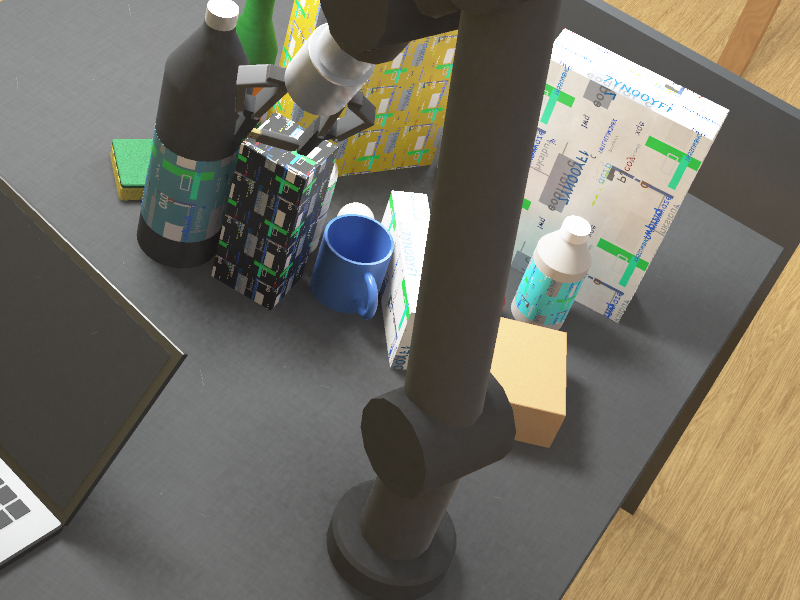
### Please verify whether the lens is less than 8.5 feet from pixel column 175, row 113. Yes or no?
yes

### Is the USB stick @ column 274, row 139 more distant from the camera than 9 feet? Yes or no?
no

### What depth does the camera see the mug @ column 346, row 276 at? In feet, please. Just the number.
5

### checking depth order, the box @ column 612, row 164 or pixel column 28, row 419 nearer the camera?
pixel column 28, row 419

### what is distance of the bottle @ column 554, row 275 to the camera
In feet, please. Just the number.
5

